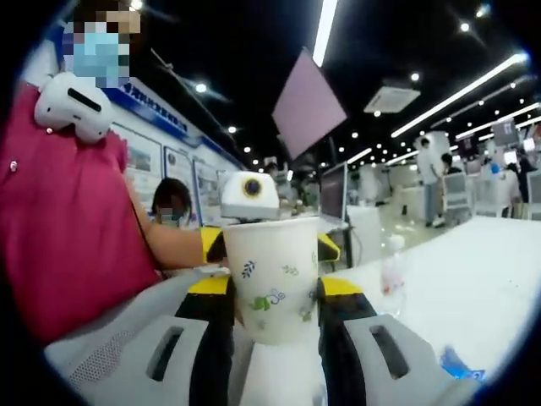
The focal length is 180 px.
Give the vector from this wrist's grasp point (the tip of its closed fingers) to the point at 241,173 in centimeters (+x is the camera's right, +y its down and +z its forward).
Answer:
(-5.5, -9.0, 10.9)

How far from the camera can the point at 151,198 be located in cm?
151.7

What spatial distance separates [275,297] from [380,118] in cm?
505.2

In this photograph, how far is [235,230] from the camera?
3.64 inches

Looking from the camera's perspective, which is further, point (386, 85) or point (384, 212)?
point (384, 212)

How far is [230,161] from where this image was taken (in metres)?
4.658

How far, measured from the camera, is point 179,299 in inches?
8.64

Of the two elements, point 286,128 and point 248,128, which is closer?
point 286,128

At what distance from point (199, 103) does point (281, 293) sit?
323.2 cm

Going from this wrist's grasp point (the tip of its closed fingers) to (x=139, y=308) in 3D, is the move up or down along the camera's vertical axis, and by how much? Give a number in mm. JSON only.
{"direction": "down", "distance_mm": 92}

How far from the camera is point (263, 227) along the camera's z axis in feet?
0.285

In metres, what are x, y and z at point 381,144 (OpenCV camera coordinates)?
(3.265, -1.689, 4.569)

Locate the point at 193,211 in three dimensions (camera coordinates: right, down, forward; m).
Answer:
(-1.159, 0.175, 2.413)

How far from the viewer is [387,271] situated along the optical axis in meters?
0.262

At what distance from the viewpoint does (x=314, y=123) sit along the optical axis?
707mm

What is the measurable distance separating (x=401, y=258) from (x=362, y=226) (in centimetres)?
175.8

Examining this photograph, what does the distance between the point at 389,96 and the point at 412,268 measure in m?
3.203

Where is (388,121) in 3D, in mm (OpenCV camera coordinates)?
(3099, -2128, 3813)

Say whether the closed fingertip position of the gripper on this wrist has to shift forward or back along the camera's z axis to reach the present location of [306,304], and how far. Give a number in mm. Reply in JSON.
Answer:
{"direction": "back", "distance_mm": 35}

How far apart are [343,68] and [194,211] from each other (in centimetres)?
310.7

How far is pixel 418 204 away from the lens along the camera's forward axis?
3.204m

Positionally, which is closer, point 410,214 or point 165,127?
point 165,127

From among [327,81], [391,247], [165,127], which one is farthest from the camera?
[165,127]

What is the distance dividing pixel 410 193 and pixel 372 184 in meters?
1.207

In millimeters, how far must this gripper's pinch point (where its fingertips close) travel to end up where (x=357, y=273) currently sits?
500

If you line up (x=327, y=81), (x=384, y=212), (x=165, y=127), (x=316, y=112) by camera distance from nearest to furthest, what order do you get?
(x=327, y=81) → (x=316, y=112) → (x=165, y=127) → (x=384, y=212)

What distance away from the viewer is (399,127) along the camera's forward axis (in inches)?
152.72
